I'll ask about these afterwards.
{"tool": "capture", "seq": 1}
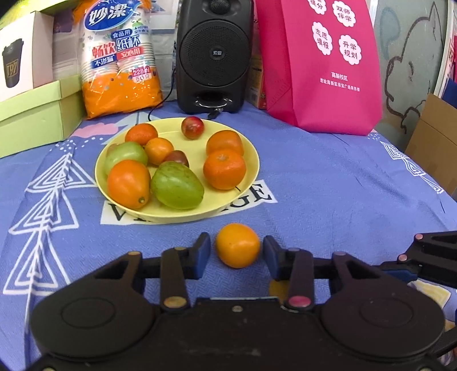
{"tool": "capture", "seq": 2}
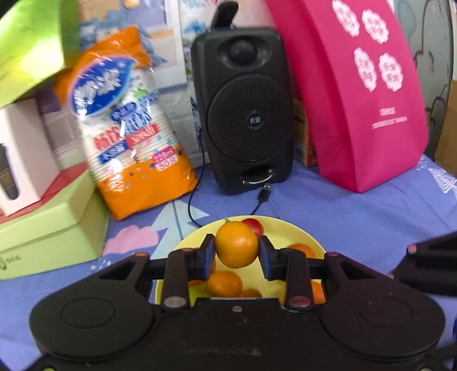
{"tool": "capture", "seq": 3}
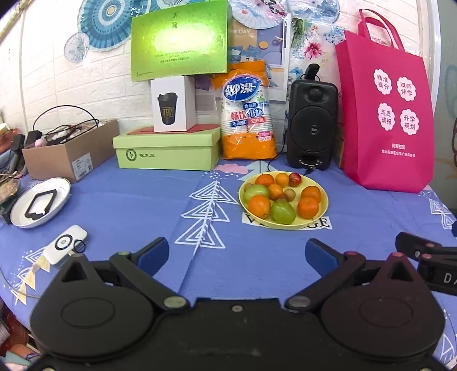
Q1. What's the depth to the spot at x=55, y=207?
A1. 352 mm

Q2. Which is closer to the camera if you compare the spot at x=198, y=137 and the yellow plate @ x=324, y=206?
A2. the yellow plate @ x=324, y=206

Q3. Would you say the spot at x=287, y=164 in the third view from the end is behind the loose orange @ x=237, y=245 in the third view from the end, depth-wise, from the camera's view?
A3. yes

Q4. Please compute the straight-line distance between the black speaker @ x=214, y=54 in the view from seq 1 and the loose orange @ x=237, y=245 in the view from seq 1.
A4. 297 mm

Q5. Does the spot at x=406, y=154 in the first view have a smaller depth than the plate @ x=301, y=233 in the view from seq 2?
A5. no

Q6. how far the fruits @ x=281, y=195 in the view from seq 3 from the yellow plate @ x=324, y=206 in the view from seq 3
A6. 90 mm

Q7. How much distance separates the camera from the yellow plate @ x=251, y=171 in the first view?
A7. 223 mm

